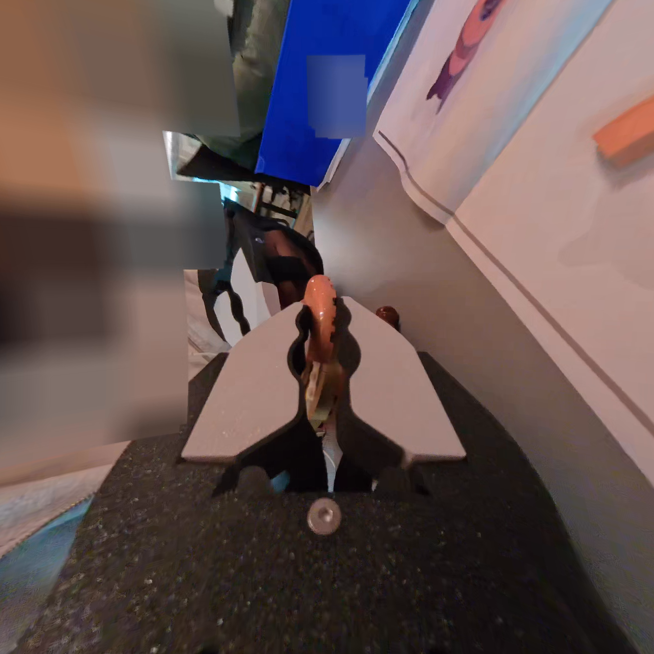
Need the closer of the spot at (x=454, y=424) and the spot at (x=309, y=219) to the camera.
The spot at (x=454, y=424).

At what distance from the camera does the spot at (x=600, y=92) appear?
0.102 meters.

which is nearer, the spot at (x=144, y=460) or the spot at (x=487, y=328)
The spot at (x=144, y=460).

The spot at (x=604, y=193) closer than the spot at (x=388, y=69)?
Yes.

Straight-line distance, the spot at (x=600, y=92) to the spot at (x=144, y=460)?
0.188 meters.

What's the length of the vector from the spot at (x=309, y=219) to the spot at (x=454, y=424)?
3.790 meters.

